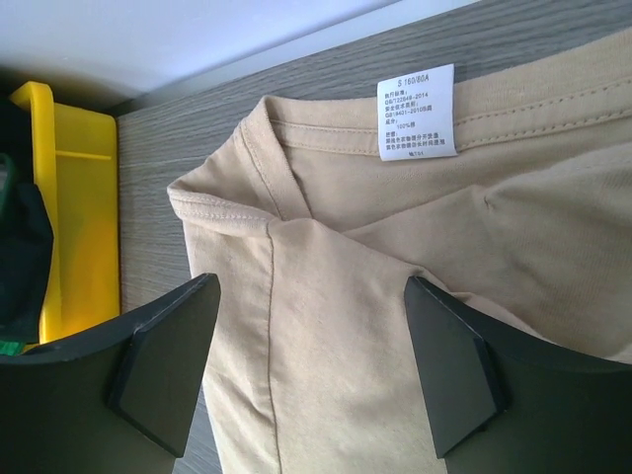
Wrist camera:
Operator: Tell me whether the white label is left or right of the end effector.
[A] right
[B] left
Robot: [A]
Operator: How far ahead along the tool axis is the white label from the TCP?
[A] 2.7 cm
[B] 3.9 cm
Robot: [B]
Operator: How far are you from the tan cloth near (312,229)? Measure from the fingertips.
[A] 5.6 cm
[B] 10.1 cm
[C] 18.3 cm
[D] 3.1 cm
Robot: [D]
